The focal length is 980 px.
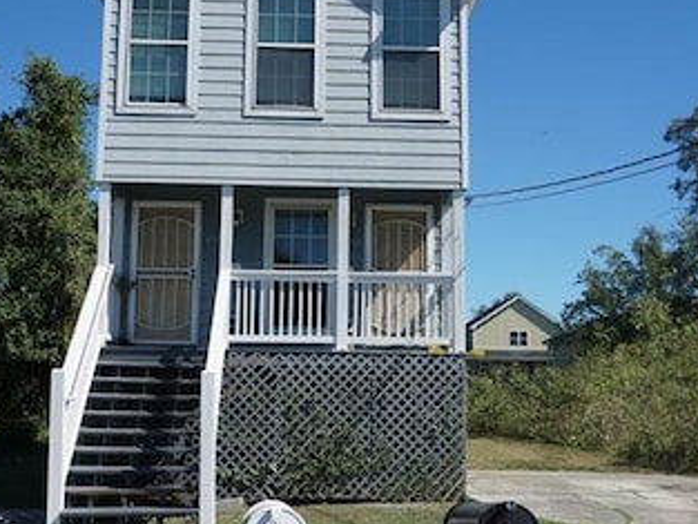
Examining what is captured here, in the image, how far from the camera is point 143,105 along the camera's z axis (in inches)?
486

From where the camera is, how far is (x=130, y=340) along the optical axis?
1304 cm

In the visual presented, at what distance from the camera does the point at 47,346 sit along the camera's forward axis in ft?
72.3

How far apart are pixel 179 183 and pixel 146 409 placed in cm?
292

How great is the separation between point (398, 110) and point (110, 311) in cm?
460

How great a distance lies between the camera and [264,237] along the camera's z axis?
13.4 meters

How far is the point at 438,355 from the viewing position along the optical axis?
39.3ft

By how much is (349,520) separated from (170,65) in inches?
243

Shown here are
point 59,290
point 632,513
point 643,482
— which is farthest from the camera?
point 59,290

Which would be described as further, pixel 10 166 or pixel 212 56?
pixel 10 166

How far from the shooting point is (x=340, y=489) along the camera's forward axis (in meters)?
11.5

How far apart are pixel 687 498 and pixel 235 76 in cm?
816

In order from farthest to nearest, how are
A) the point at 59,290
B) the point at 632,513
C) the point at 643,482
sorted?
the point at 59,290, the point at 643,482, the point at 632,513

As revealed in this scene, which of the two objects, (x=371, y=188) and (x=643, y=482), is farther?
(x=643, y=482)

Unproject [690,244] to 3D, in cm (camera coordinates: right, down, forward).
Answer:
(1504, -79, 4334)

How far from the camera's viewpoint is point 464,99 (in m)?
12.6

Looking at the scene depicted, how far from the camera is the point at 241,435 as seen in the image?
11.5m

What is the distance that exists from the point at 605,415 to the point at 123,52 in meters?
13.2

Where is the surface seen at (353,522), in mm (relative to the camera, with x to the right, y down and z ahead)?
(43, 2668, 9964)

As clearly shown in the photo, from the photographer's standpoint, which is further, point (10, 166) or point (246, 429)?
point (10, 166)

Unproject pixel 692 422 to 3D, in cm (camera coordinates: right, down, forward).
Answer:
(604, 283, 1728)

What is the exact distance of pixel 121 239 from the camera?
42.5 ft

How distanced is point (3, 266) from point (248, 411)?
40.3 feet
